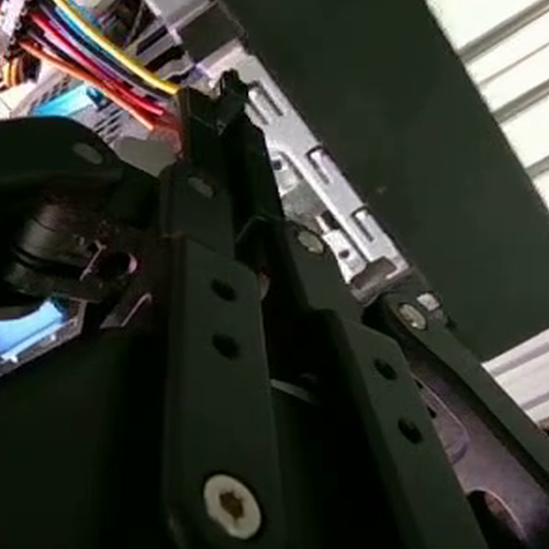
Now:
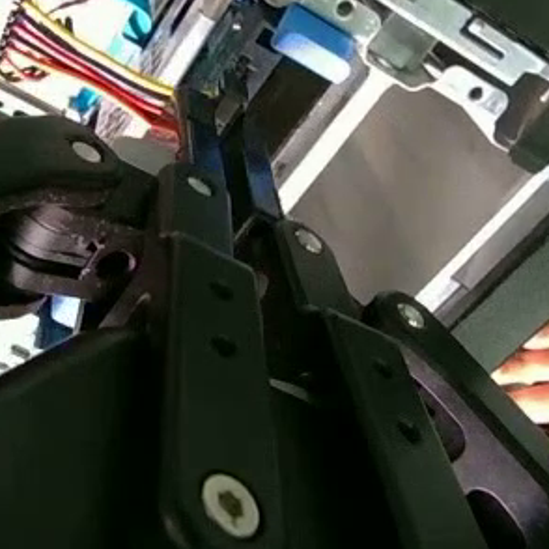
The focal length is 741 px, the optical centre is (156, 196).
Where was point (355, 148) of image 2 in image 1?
hidden
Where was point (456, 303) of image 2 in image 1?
hidden
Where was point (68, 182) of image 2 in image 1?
on the gripper
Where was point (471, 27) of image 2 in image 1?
[358, 207]
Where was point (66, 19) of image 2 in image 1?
hidden
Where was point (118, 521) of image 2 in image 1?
on the gripper
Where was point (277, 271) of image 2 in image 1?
on the gripper
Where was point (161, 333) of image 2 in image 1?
on the gripper
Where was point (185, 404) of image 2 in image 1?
on the gripper
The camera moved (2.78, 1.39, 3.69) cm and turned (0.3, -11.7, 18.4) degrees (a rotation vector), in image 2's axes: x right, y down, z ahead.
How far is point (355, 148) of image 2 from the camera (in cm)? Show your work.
Same point in image 1: hidden, so can't triangulate
Depth by eye ≈ 29.5 cm
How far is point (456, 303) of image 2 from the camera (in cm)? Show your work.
Same point in image 1: hidden, so can't triangulate
Depth by eye ≈ 17.6 cm
